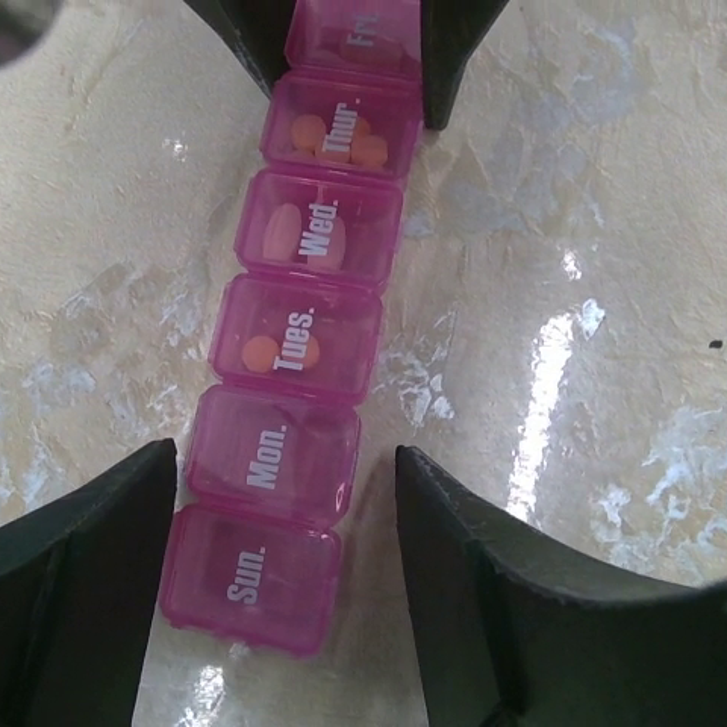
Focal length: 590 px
[INFO] the organizer at (252,567) observed depth (cm): 14
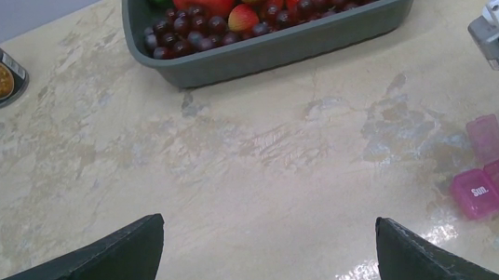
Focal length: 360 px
[INFO] the fruit tray at (320,36) observed depth (cm): 39
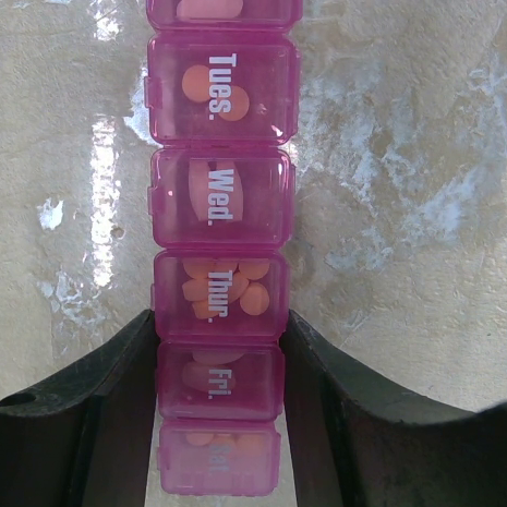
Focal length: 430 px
[INFO] the pink pill organizer at (207,457) observed depth (cm): 14
